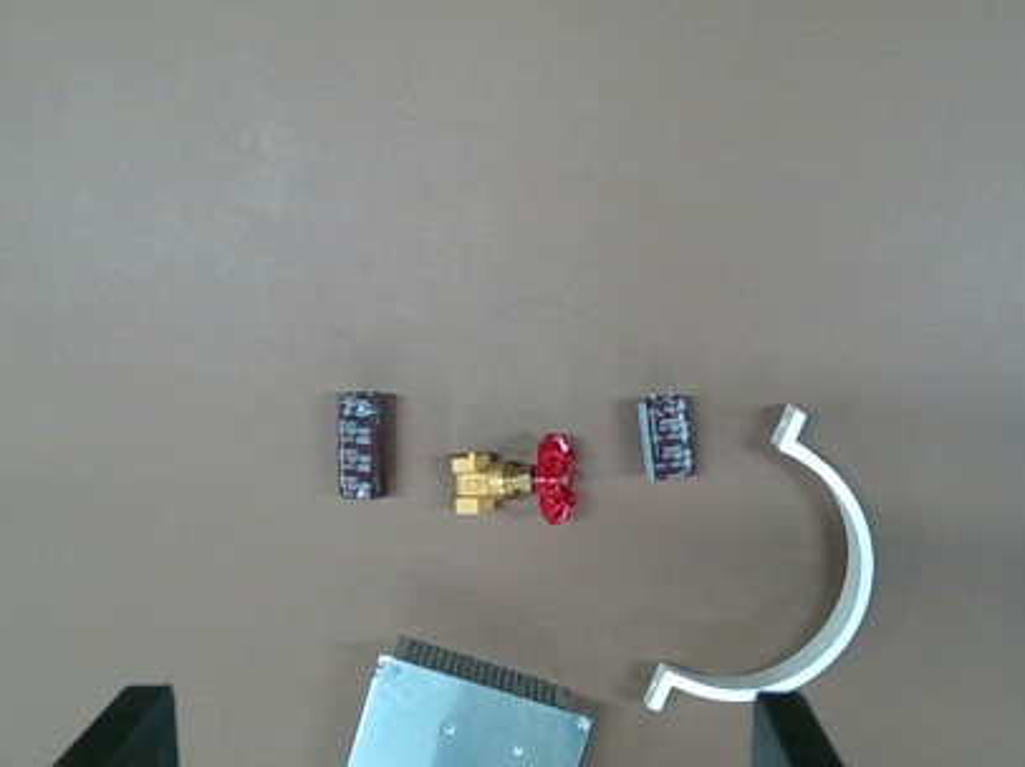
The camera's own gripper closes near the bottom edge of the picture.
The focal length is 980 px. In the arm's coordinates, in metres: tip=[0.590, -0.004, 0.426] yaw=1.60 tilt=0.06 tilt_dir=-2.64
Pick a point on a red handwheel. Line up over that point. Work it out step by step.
Red handwheel: pixel (554, 465)
Spot straight below the gripper: (529, 449)
Error right in the image ≈ 0.015 m
Error up in the image ≈ -0.004 m
Image right, in the arm's axes = (cos(yaw), sin(yaw)) = (cos(1.60), sin(1.60)) = (-0.029, 1.000)
Image up, in the arm's axes = (-sin(yaw), cos(yaw)) = (-1.000, -0.029)
Move = error right × image right + error up × image up = 0.015 × (-0.029, 1.000) + (-0.004) × (-1.000, -0.029) = (0.004, 0.015) m
Target = tip + move = (0.590, -0.004) + (0.004, 0.015) = (0.594, 0.011) m
Length of the move = √(0.004² + 0.015²) = 0.016 m
Lined up to begin with (within 0.02 m)? 0.016 < 0.02, so yes
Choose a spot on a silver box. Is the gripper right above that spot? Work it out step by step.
Silver box: pixel (470, 748)
Spot straight below the gripper: (529, 449)
Error right in the image ≈ -0.036 m
Error up in the image ≈ -0.172 m
Image right, in the arm's axes = (cos(yaw), sin(yaw)) = (cos(1.60), sin(1.60)) = (-0.029, 1.000)
Image up, in the arm's axes = (-sin(yaw), cos(yaw)) = (-1.000, -0.029)
Move = error right × image right + error up × image up = -0.036 × (-0.029, 1.000) + (-0.172) × (-1.000, -0.029) = (0.173, -0.031) m
Target = tip + move = (0.590, -0.004) + (0.173, -0.031) = (0.763, -0.035) m
Length of the move = √(0.173² + (-0.031)²) = 0.176 m
Lined up (within 0.02 m)? 0.176 ≥ 0.02, so no
